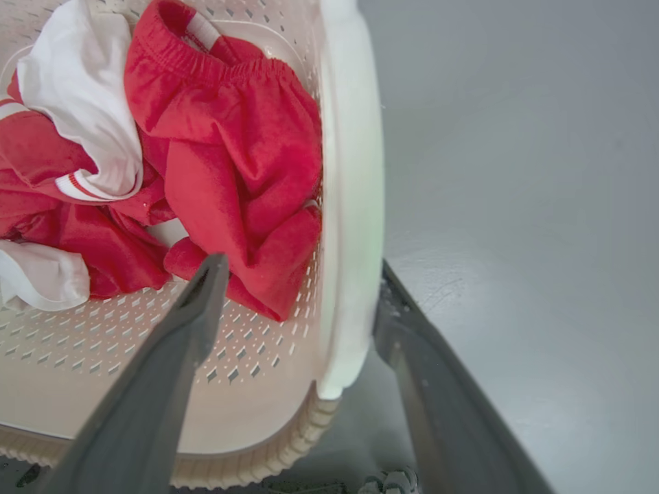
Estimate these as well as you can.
<question>How far back from the lens is the spot at <581, 52>?</question>
<answer>22.2 cm</answer>
<question>In terms of distance to the camera, which is greater: the spot at <84, 164> or the spot at <109, 259>?</question>
<answer>the spot at <109, 259></answer>
<question>Give me the depth of the spot at <110, 49>.</question>
<answer>20.3 cm</answer>
<question>How far are the spot at <34, 328> and the spot at <107, 337> from each other?</question>
<answer>5.9 cm</answer>
